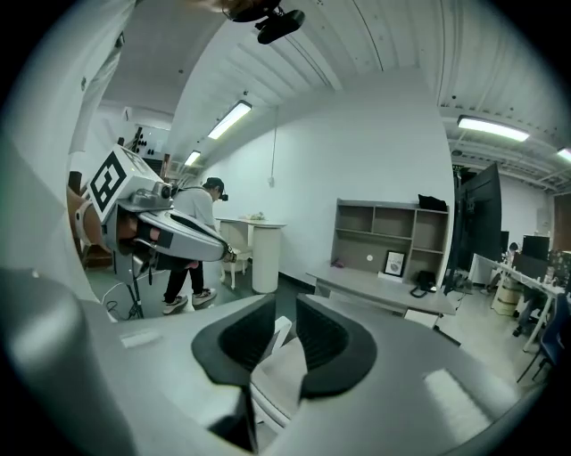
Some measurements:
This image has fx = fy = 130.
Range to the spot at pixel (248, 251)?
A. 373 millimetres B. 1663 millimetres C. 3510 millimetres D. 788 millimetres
B
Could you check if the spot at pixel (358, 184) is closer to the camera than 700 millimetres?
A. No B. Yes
A
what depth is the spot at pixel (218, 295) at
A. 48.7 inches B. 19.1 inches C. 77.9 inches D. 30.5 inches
A
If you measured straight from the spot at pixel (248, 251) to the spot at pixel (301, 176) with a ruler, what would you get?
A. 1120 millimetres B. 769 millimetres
A
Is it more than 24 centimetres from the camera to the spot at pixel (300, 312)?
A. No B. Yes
A
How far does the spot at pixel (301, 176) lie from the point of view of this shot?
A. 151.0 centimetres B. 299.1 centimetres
A
